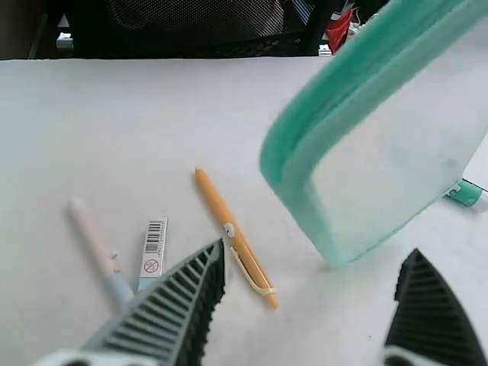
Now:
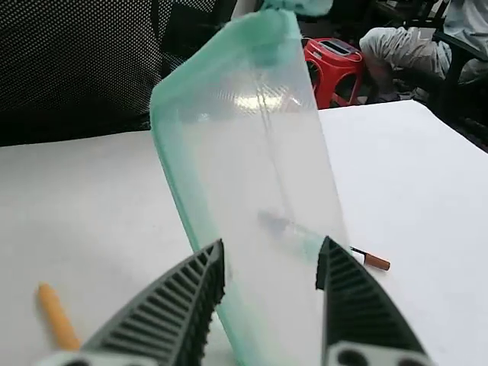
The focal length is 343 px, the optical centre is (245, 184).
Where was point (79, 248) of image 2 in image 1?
[226, 130]
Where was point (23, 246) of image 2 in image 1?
[181, 122]
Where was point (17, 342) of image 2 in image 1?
[179, 191]
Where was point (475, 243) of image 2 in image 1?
out of view
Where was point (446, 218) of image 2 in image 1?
out of view
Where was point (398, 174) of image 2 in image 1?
out of view
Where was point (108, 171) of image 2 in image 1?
[249, 71]
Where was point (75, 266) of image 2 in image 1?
[223, 144]
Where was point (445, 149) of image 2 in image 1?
out of view
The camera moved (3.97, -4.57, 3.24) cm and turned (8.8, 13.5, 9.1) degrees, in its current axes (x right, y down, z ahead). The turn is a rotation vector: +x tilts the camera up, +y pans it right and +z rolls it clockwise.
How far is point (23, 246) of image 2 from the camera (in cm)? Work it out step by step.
Same point in image 1: (181, 122)
Lens distortion: small
With the camera's turn undone = (181, 122) rotated by (-8.8, -13.5, -9.1) degrees = (88, 191)
Parallax in x = 88 - 23 = 65 px
Pixels from centre = 88 - 245 = -157 px
Depth = (focal length * move right - pixels from centre * move ahead) / parallax = (343 * 3.97 - (-157) * 3.24) / 65 = (1361.71 - (-508.68)) / 65 = 1870.39 / 65 = 28.8 cm
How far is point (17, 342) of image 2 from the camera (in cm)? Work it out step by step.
Same point in image 1: (179, 191)
Lens distortion: small
With the camera's turn undone = (179, 191) rotated by (-8.8, -13.5, -9.1) degrees = (94, 265)
Parallax in x = 94 - 17 = 77 px
Pixels from centre = 94 - 245 = -151 px
Depth = (focal length * move right - pixels from centre * move ahead) / parallax = (343 * 3.97 - (-151) * 3.24) / 77 = (1361.71 - (-489.24)) / 77 = 1850.95 / 77 = 24.0 cm
